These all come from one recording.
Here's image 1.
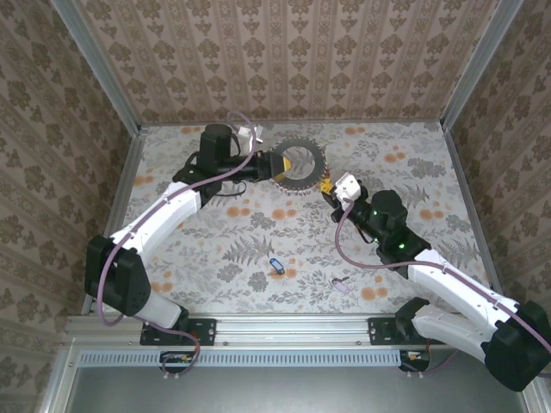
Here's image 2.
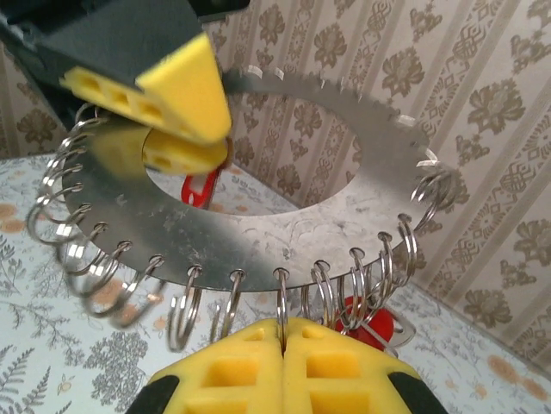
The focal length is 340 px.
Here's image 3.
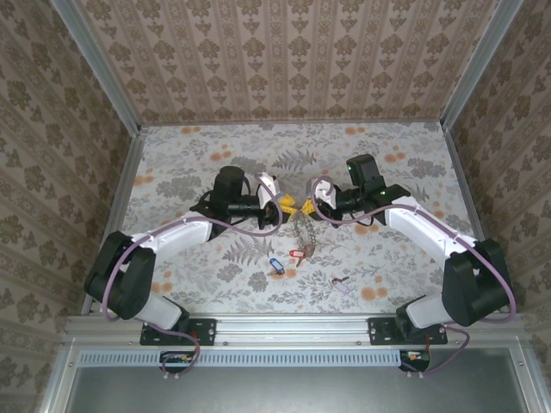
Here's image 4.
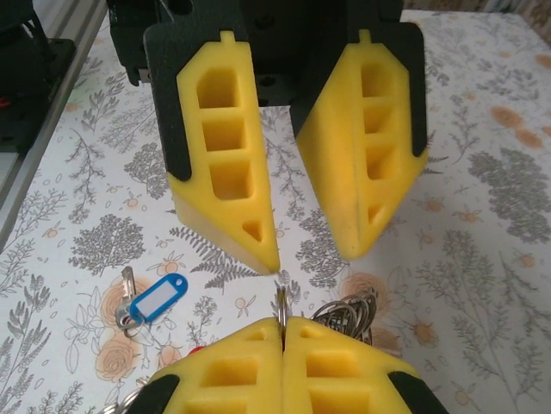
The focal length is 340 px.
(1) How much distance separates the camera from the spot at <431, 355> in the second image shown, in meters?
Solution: Approximately 0.45 metres.
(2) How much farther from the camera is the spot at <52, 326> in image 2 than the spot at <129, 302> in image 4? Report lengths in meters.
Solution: 0.09 metres.
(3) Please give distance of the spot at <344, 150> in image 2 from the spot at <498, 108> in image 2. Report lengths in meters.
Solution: Approximately 0.25 metres.
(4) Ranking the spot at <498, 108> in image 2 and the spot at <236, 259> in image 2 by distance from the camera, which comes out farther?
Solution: The spot at <498, 108> in image 2.
